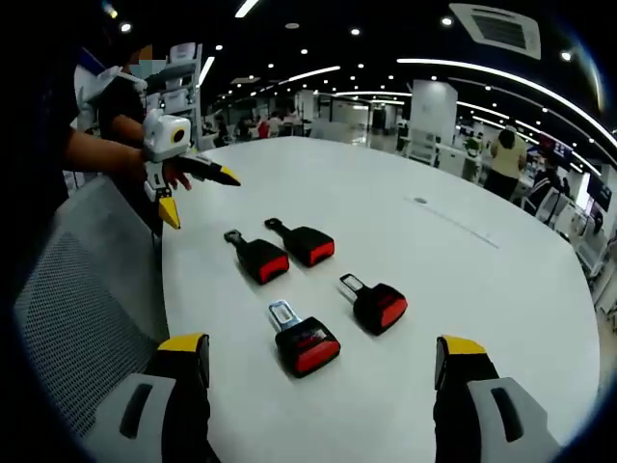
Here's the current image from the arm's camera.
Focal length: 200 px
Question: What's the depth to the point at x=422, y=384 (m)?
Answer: ~0.15 m

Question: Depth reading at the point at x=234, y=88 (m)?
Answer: ~4.70 m

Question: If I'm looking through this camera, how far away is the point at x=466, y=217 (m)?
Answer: ~0.46 m

